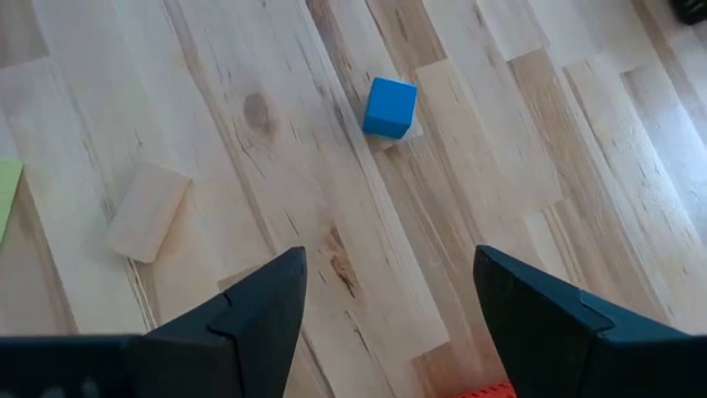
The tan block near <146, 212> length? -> approx. 2.3 inches
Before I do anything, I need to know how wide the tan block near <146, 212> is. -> approx. 1.3 inches
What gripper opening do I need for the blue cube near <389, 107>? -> approx. 1.2 inches
